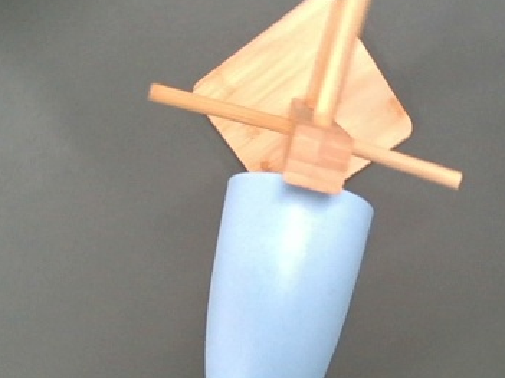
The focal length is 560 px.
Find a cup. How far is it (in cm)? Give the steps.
Position in the image: (292, 242)
Edge pixels: (212, 277), (346, 307)
Apparent size = sqrt((346 - 212)^2 + (307 - 277)^2) = 137 px
True size ≈ 6.8 cm
Depth = focal length * true size / apparent size = 560 * 6.8 / 137 = 27.8 cm
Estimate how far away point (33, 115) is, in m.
0.557
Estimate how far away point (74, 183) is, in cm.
57.6
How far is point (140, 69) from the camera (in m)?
0.547
